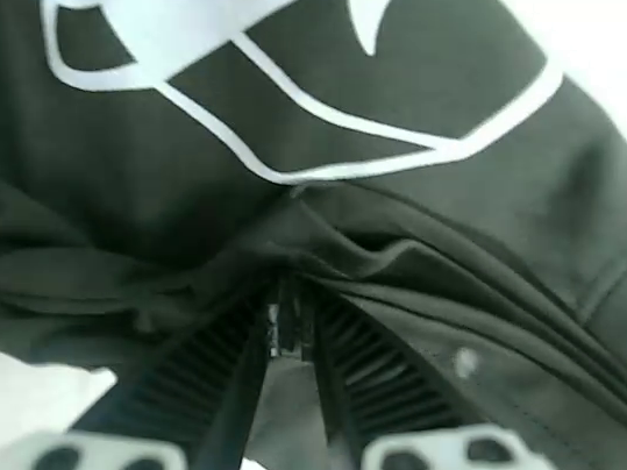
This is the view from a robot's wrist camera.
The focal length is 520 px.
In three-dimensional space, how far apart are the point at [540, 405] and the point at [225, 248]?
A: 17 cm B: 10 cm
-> B
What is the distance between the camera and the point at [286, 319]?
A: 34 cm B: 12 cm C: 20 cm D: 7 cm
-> B
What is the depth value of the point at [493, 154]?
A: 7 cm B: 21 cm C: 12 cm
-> C
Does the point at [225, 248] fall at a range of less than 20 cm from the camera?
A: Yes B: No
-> A
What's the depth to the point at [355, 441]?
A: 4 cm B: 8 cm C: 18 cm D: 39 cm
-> B
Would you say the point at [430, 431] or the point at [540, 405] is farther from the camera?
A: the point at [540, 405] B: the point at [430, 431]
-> A
